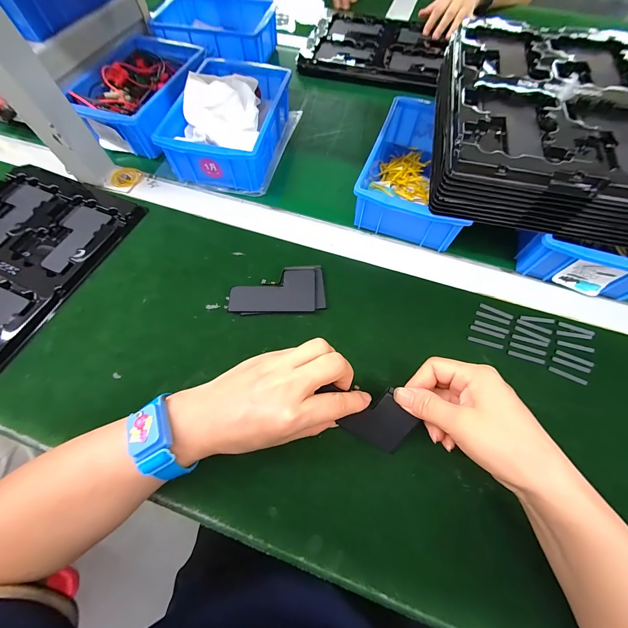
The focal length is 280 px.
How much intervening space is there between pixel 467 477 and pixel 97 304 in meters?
0.41

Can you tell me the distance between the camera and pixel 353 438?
0.853ft

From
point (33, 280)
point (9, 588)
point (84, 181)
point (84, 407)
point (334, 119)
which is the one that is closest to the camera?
point (9, 588)

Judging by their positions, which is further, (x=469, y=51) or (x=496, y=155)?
(x=469, y=51)

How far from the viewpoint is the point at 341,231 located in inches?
14.61

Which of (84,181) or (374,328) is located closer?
(374,328)

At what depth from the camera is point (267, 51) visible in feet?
1.72

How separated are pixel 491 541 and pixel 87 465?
0.32m

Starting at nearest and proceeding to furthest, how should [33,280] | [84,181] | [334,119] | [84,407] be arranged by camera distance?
[84,407], [33,280], [84,181], [334,119]

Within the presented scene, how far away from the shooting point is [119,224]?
362 mm

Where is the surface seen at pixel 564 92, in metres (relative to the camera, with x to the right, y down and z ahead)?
(0.261, -0.231, 0.296)

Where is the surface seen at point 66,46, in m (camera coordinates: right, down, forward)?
(-0.336, -0.363, 0.386)

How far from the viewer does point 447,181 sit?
0.27 metres

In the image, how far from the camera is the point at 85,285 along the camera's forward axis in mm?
330

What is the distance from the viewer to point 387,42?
0.54m

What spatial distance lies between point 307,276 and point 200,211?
0.585ft

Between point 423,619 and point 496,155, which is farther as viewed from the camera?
point 496,155

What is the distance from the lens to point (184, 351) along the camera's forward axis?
0.30m

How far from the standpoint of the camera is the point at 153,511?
866 millimetres

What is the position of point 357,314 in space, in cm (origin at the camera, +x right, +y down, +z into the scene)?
(4.9, 0.1, 32.0)

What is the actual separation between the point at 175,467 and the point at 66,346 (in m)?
0.20

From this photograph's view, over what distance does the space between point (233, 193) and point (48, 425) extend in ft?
1.10

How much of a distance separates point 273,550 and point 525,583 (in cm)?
19.8
